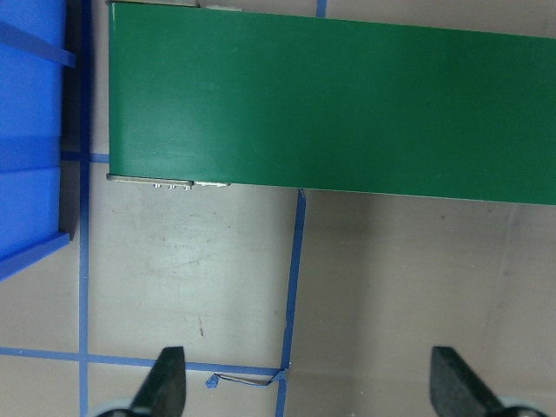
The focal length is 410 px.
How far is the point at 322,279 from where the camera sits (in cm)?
47.9

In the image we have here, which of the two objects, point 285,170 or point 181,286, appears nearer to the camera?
point 285,170

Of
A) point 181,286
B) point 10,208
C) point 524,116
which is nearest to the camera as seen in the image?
point 10,208

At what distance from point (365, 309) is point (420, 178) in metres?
0.183

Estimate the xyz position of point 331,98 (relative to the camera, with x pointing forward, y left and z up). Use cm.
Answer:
(37.8, -4.3, 10.3)

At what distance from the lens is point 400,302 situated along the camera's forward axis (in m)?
0.487

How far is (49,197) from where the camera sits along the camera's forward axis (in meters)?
0.425

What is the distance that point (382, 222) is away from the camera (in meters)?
0.464

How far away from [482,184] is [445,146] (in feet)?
0.175

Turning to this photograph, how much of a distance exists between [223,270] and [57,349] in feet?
0.753

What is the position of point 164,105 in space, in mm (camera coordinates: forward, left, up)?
(373, 111, 95)

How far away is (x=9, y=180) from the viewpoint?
0.356 metres

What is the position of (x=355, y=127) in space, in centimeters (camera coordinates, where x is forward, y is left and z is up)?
(38.2, -6.6, 7.7)

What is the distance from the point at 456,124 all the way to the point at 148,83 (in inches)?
11.38

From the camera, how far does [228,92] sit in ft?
1.227

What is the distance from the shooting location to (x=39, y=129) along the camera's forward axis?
39.4 cm

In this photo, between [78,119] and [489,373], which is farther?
[489,373]

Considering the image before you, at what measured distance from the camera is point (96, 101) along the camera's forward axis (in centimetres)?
43.3

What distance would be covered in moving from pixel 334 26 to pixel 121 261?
342mm

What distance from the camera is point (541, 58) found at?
0.376 meters

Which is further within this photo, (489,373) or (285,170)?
(489,373)

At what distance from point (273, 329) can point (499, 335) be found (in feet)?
0.912

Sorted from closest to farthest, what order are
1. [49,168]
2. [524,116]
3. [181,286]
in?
[524,116]
[49,168]
[181,286]
